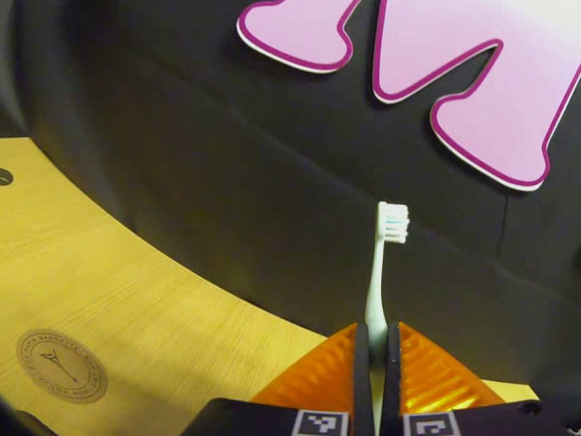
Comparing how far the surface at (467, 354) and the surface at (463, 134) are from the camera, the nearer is the surface at (463, 134).
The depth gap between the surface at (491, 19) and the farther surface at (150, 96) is 0.111m.
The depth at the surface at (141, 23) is 0.282m.
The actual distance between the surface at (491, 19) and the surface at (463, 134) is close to 0.147m.
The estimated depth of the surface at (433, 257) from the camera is 0.324m.
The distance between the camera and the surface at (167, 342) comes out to 0.316m.
